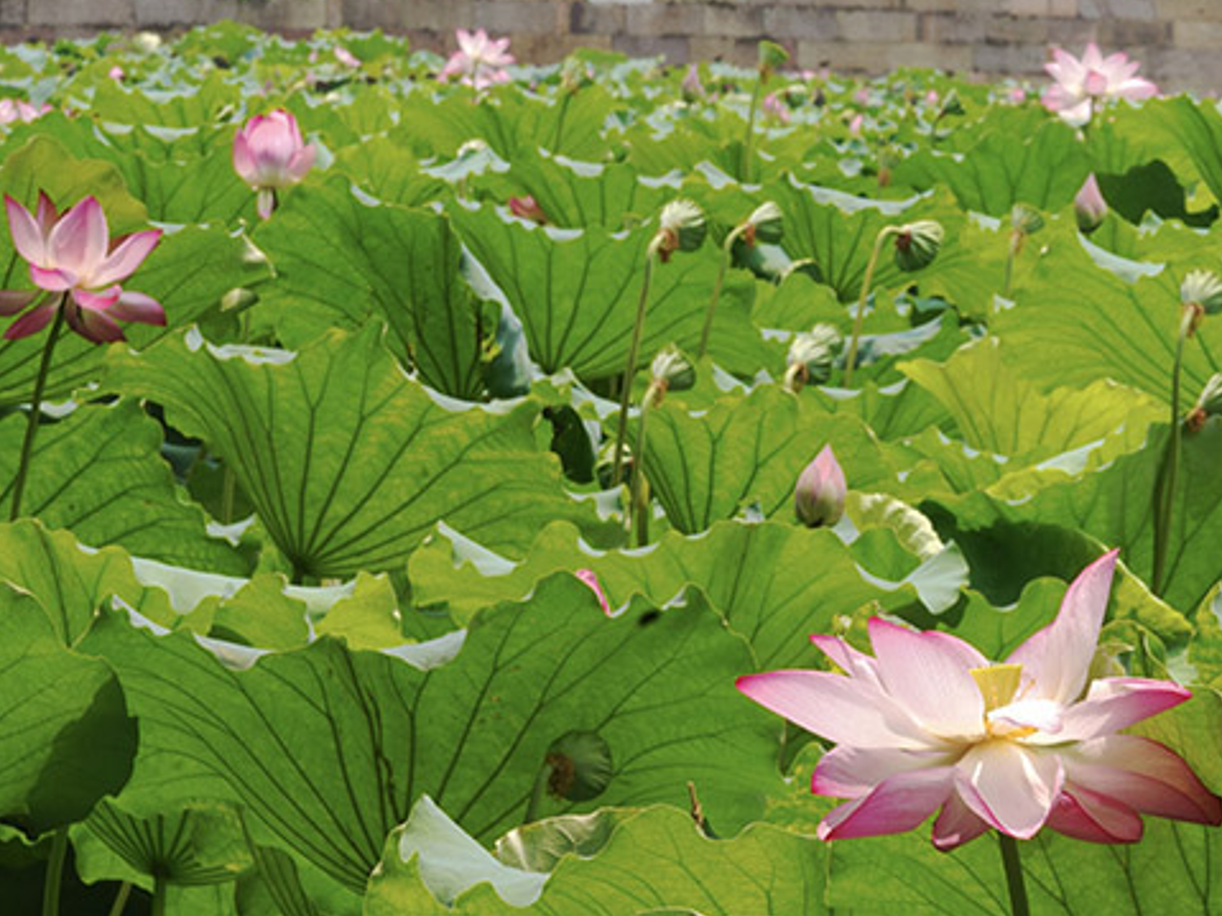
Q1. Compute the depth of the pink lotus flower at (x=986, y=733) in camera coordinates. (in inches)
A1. 73.9

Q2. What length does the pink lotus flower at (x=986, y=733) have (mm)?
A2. 233

